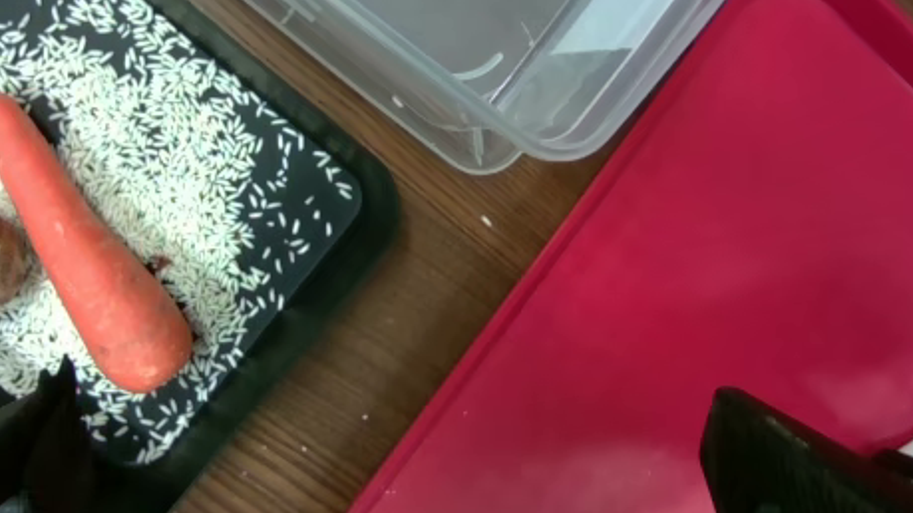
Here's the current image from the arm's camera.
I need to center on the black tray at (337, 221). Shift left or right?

left

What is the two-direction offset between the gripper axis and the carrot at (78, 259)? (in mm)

119 millimeters to the left and 57 millimeters down

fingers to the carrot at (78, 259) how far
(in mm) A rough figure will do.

190 millimeters

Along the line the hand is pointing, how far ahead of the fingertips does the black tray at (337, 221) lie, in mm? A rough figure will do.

183 millimeters

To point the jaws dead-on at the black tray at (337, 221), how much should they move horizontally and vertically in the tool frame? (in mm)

26 millimeters to the left and 66 millimeters down

